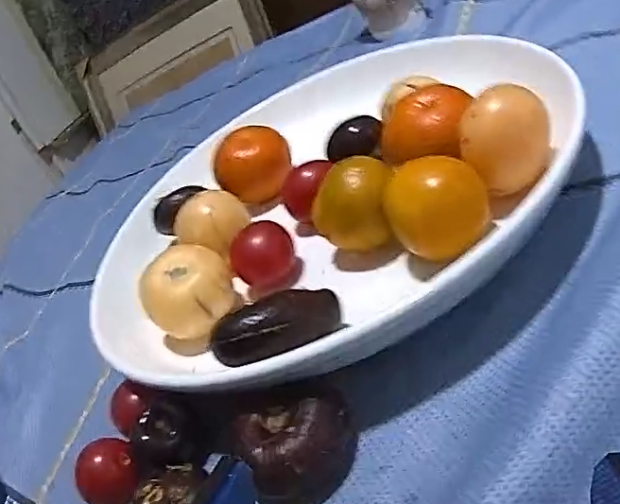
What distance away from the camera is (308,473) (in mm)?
165

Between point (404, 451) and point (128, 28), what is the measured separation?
5.729ft

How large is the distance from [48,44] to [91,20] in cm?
15.4

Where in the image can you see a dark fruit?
(158, 502)

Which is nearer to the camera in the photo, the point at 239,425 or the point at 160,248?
the point at 239,425

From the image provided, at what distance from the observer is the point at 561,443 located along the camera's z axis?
13.5 centimetres

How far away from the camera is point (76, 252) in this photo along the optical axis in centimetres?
48.2

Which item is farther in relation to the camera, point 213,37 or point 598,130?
point 213,37

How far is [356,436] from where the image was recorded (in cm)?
18.3

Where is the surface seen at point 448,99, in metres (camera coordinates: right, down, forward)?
(0.056, -0.064, 0.233)

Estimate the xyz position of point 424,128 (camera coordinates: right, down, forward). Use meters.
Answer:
(0.046, -0.051, 0.232)

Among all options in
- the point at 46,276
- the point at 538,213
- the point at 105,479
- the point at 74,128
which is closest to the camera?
the point at 538,213

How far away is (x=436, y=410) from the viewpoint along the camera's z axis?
0.571ft

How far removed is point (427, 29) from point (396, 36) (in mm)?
34

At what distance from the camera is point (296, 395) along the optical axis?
0.18 metres

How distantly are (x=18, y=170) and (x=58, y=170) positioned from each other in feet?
0.46

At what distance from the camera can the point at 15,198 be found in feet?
4.88

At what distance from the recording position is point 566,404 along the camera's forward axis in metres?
0.14
